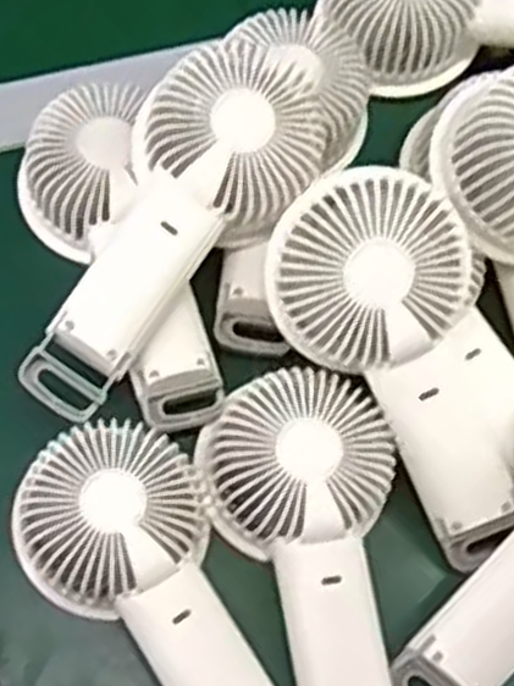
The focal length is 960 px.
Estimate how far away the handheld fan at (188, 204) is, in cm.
44.5
